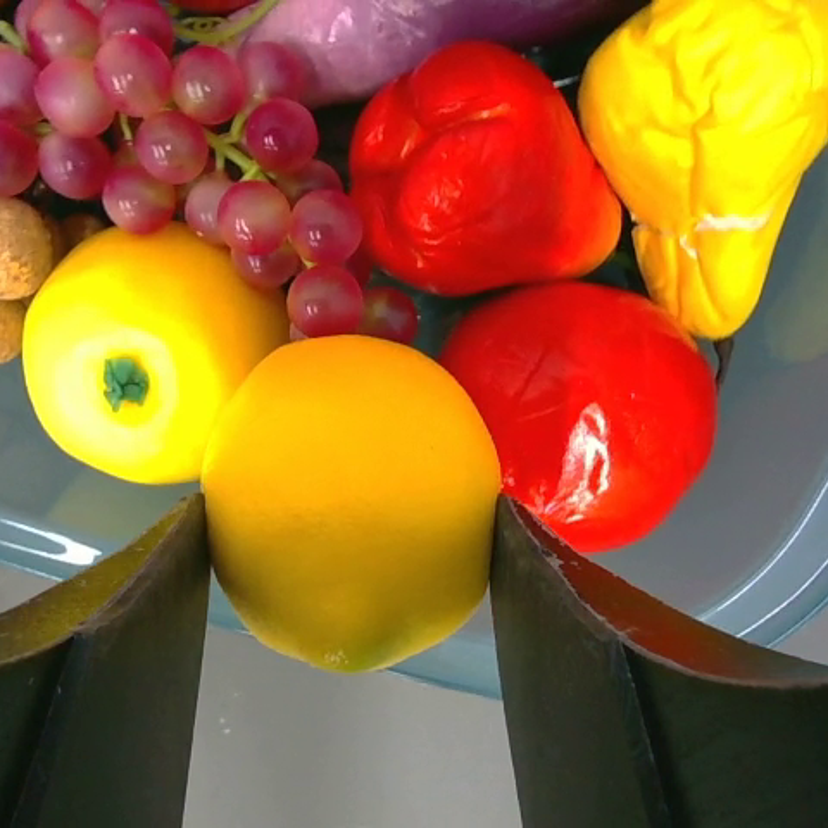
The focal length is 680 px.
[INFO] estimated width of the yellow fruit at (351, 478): 0.06 meters
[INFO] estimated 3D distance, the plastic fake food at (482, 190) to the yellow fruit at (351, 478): 0.08 meters
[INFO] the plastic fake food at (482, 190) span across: 0.06 meters
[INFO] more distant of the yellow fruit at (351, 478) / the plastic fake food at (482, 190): The plastic fake food
